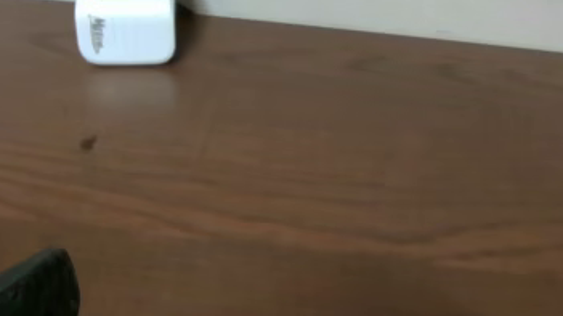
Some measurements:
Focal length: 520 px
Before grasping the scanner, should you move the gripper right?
no

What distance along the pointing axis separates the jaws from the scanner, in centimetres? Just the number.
38.1

